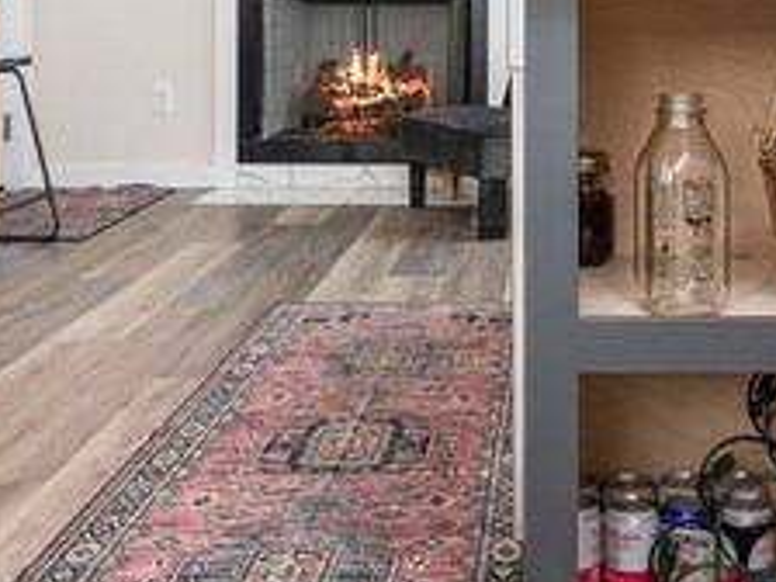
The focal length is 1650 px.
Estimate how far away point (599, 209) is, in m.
1.83
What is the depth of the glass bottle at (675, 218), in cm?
156.6
